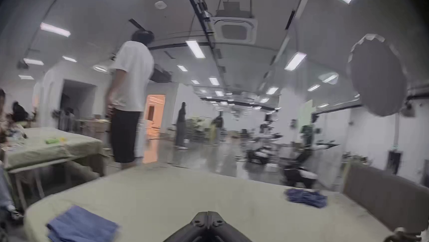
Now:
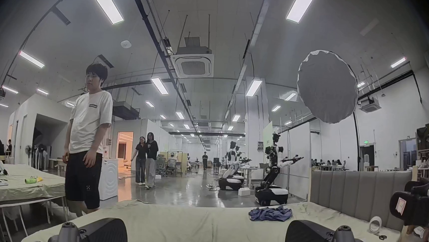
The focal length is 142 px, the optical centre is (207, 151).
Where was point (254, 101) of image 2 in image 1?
[293, 76]
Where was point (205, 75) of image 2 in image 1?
[245, 41]
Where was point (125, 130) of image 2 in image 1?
[155, 93]
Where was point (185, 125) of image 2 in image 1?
[217, 92]
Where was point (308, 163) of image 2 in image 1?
[340, 151]
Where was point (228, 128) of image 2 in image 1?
[261, 100]
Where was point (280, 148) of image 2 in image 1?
[317, 130]
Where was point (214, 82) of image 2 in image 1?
[252, 51]
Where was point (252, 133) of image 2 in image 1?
[286, 109]
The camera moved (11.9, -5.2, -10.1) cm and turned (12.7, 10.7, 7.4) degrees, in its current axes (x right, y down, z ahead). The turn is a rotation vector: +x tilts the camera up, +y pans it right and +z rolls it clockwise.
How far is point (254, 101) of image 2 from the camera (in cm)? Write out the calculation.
Same point in image 1: (293, 76)
Lens distortion: too large to triangulate
Estimated depth ≈ 666.6 cm
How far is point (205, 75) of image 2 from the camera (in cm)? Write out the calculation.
Same point in image 1: (245, 41)
Lens distortion: too large to triangulate
Estimated depth ≈ 368.9 cm
